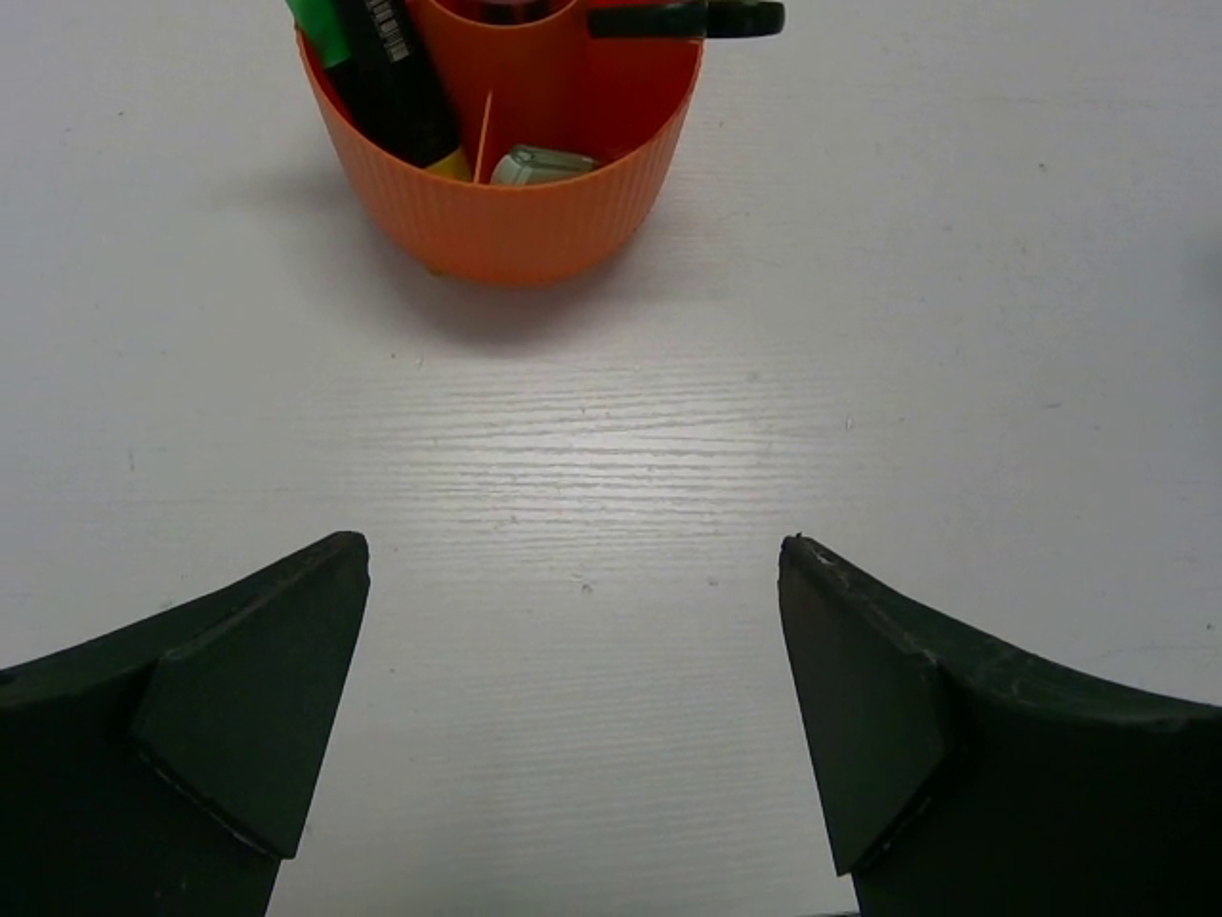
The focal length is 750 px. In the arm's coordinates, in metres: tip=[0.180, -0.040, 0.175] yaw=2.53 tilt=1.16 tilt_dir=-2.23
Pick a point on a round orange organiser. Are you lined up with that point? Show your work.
Round orange organiser: pixel (537, 85)
Where the gripper would land if lowered straight down: (536, 615)
Gap right in the picture ≈ -0.009 m
Gap up in the picture ≈ 0.178 m
Picture right, in the arm's axes = (cos(yaw), sin(yaw)) = (cos(2.53), sin(2.53)) = (-0.819, 0.574)
Picture up, in the arm's axes = (-sin(yaw), cos(yaw)) = (-0.574, -0.819)
Move = gap right × picture right + gap up × picture up = -0.009 × (-0.819, 0.574) + 0.178 × (-0.574, -0.819) = (-0.095, -0.151) m
Target = tip + move = (0.180, -0.040) + (-0.095, -0.151) = (0.085, -0.191) m
Distance to move = √((-0.095)² + (-0.151)²) = 0.178 m
Lined up (within 0.02 m)? 0.178 ≥ 0.02, so no
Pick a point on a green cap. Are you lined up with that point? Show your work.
Green cap: pixel (319, 39)
Where the gripper would land if lowered straight down: (536, 615)
Gap right in the picture ≈ -0.086 m
Gap up in the picture ≈ 0.190 m
Picture right, in the arm's axes = (cos(yaw), sin(yaw)) = (cos(2.53), sin(2.53)) = (-0.819, 0.574)
Picture up, in the arm's axes = (-sin(yaw), cos(yaw)) = (-0.574, -0.819)
Move = gap right × picture right + gap up × picture up = -0.086 × (-0.819, 0.574) + 0.190 × (-0.574, -0.819) = (-0.039, -0.205) m
Target = tip + move = (0.180, -0.040) + (-0.039, -0.205) = (0.141, -0.245) m
Distance to move = √((-0.039)² + (-0.205)²) = 0.209 m
Lined up (within 0.02 m)? 0.209 ≥ 0.02, so no
